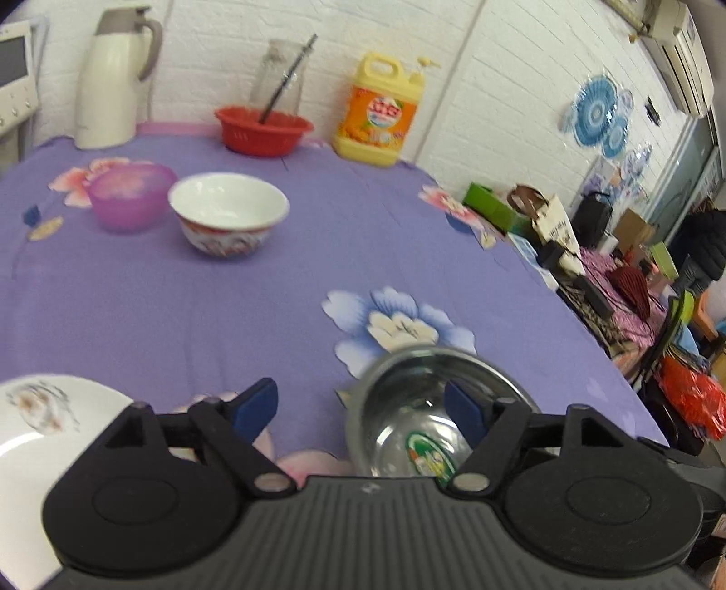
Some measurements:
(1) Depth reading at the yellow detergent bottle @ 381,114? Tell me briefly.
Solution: Close to 59.8 cm.
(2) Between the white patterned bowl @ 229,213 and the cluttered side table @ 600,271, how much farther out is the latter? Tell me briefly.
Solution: By about 74.6 cm.
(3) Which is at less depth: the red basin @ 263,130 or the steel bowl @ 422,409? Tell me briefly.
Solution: It looks like the steel bowl is nearer.
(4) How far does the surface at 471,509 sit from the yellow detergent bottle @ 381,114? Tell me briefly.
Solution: Roughly 68.3 cm in a straight line.
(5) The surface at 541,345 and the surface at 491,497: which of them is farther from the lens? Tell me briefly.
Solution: The surface at 541,345, I'd say.
